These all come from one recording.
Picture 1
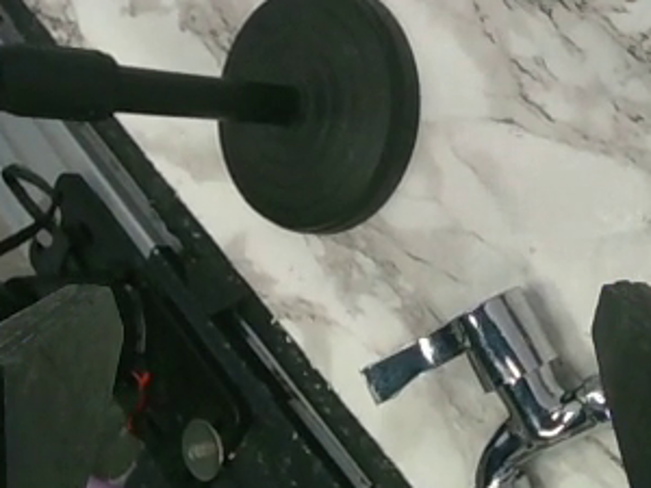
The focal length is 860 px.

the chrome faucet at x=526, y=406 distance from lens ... 0.290 m
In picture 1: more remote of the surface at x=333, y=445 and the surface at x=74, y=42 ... The surface at x=74, y=42
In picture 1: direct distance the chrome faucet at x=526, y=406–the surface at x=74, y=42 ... 0.355 m
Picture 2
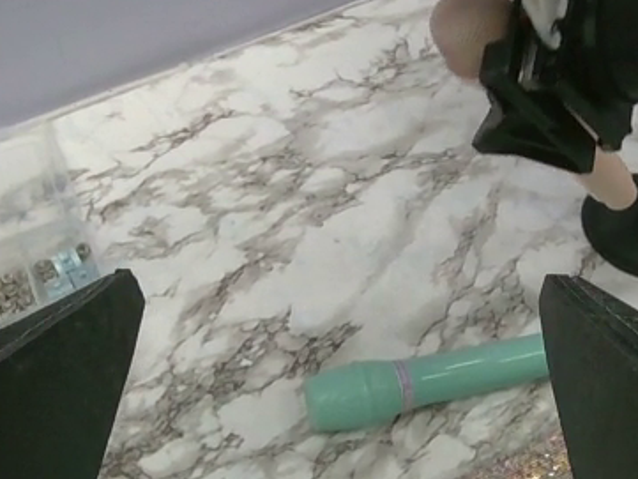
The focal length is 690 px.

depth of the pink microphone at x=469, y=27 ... 0.323 m
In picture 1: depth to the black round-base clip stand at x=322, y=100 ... 0.354 m
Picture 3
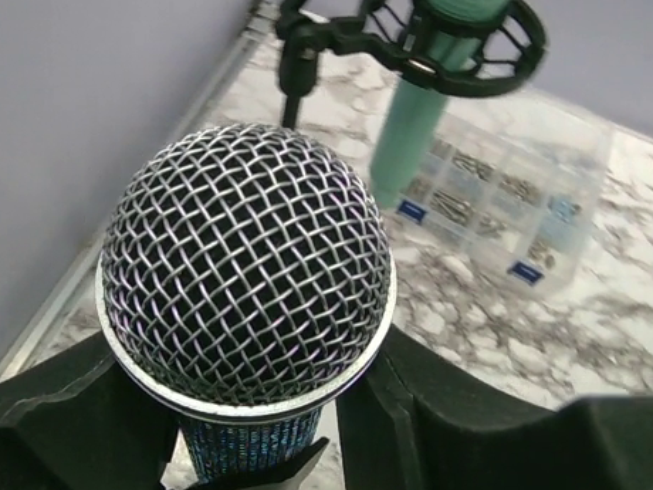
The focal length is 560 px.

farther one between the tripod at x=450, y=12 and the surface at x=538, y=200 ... The surface at x=538, y=200
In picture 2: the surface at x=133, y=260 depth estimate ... 0.569 m
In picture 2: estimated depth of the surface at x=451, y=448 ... 0.493 m
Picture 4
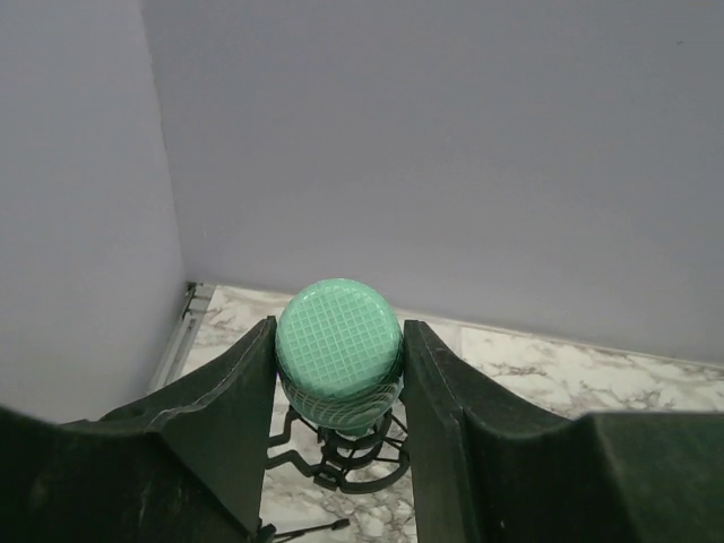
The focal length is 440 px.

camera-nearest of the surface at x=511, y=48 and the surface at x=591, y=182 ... The surface at x=511, y=48
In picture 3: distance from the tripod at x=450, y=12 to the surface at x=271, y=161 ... 0.216 m
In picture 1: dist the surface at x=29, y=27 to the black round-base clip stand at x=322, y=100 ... 0.282 m
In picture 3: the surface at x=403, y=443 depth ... 0.069 m
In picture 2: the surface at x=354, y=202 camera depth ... 0.611 m
